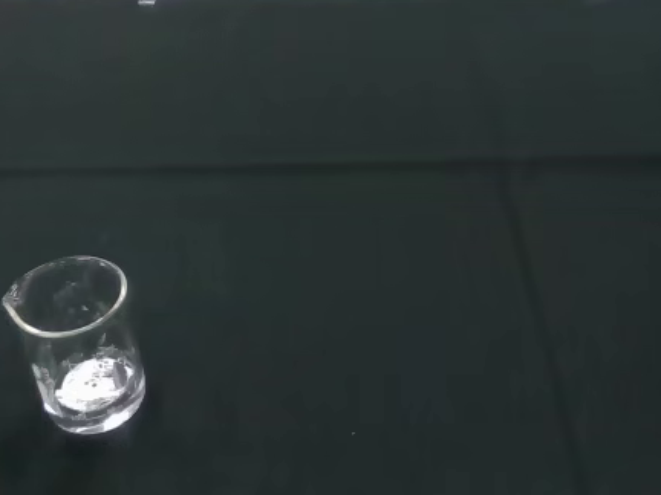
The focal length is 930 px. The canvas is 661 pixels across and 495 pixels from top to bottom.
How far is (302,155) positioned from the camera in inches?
32.23

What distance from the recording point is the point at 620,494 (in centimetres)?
56.7

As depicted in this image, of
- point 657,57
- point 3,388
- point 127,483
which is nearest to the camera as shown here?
point 127,483

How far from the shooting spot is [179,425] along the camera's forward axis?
0.61 m

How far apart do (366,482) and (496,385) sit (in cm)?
11.4

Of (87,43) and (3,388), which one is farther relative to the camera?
(87,43)

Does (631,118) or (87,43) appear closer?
(631,118)

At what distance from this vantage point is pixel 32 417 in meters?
0.62

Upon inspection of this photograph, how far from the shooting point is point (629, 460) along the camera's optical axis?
0.58 metres

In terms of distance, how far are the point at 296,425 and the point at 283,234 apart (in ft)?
0.60

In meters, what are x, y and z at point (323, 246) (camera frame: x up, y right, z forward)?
(0.001, -0.005, 0.731)

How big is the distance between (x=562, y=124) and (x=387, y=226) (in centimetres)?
21.5

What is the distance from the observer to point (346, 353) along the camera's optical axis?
0.65 meters

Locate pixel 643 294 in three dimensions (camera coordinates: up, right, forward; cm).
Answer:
(-3.4, 23.0, 68.7)

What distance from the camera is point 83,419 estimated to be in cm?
59.4

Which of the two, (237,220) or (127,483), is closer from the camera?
(127,483)

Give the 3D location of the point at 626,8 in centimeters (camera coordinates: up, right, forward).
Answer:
(26.0, 32.0, 100.0)

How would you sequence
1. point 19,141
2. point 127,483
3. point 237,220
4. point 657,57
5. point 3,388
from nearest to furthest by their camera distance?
point 127,483 < point 3,388 < point 237,220 < point 19,141 < point 657,57

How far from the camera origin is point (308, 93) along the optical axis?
2.916 feet

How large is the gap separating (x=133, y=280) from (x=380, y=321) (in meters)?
0.19

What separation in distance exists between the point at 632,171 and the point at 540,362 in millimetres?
237

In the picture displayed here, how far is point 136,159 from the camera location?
0.82 m

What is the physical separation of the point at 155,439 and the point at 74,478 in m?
0.05
